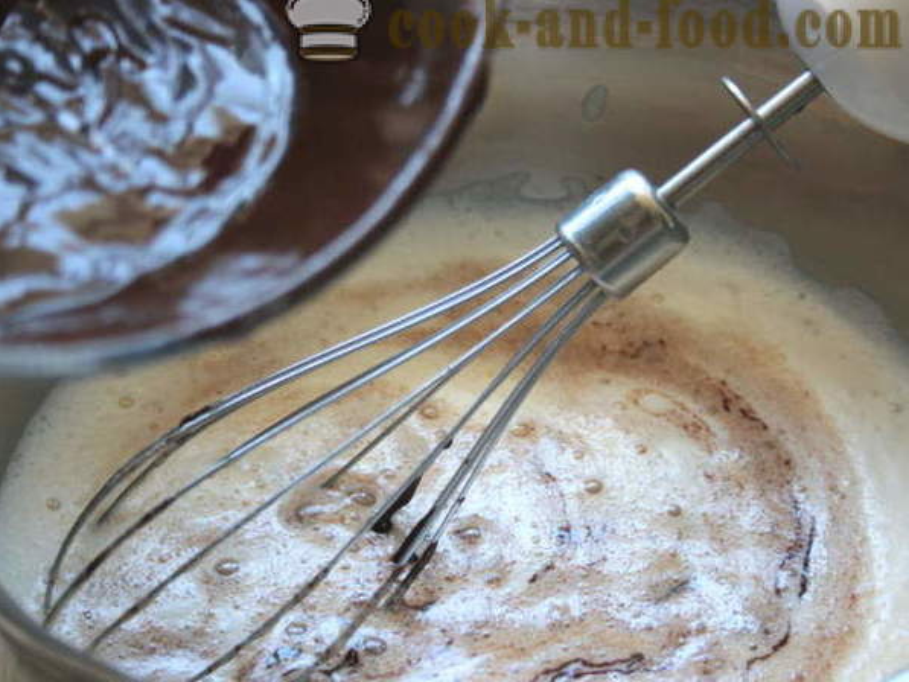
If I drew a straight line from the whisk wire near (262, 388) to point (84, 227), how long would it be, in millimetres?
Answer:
approx 78 millimetres
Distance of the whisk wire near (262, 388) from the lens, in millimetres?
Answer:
Approximately 332 millimetres.
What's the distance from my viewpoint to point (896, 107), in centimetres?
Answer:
About 30.6 centimetres from the camera.
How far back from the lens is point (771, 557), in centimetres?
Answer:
Depth: 36.3 centimetres.
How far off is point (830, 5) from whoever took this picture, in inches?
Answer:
Somewhere near 11.9 inches.
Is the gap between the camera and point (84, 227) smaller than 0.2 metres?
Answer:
No.
